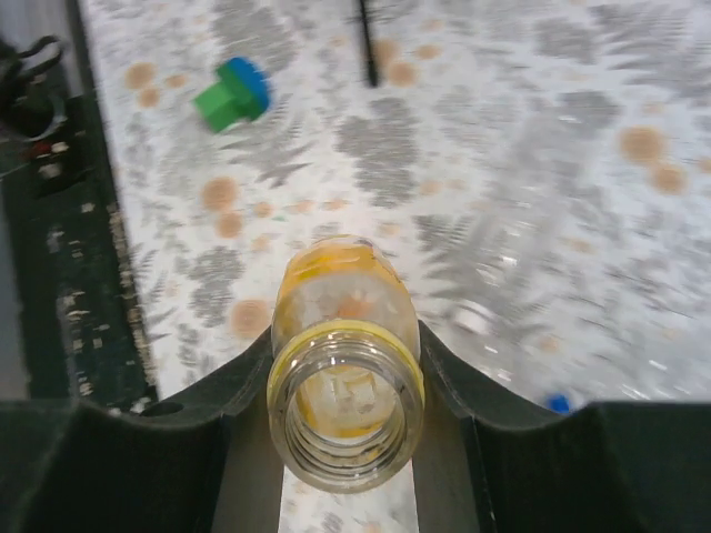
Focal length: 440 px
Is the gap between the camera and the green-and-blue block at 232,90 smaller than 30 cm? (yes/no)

no

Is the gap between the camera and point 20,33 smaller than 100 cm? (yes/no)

yes

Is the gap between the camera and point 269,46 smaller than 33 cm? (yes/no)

no

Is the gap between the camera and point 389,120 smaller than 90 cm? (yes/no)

yes

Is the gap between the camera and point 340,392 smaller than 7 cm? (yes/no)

no

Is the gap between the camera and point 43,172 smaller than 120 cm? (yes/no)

yes

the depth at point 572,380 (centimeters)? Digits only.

36.6

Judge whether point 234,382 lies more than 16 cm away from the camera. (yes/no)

no

